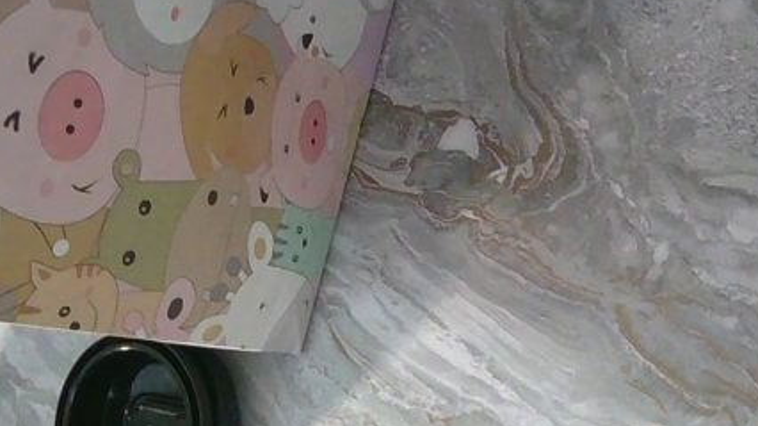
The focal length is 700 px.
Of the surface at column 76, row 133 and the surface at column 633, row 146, the surface at column 76, row 133 is higher.
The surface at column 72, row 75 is 0.165 metres above the table.
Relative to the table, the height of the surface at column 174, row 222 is 0.109 metres.
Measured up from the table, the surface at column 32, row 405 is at 0.000 metres.
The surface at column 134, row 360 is 0.035 metres above the table.
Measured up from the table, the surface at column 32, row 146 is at 0.169 metres.
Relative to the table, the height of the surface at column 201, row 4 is 0.128 metres.
